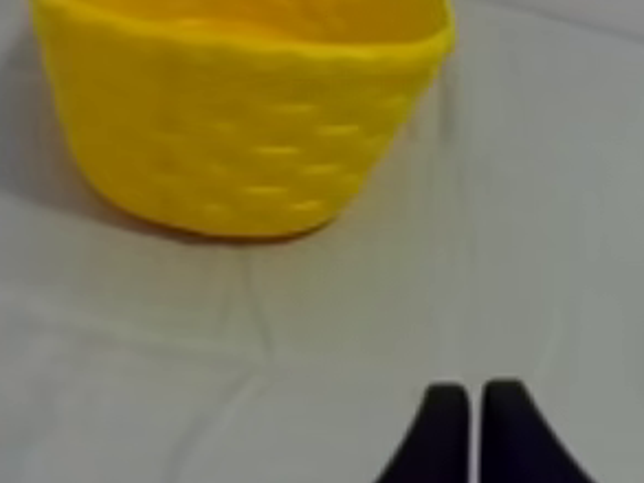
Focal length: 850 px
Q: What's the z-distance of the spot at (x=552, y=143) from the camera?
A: 540 millimeters.
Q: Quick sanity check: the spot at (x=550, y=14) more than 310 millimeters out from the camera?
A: Yes.
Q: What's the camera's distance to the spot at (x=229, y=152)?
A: 368 millimeters.
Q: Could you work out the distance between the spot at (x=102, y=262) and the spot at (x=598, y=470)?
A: 246 millimeters.
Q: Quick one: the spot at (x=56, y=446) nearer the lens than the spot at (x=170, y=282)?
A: Yes.
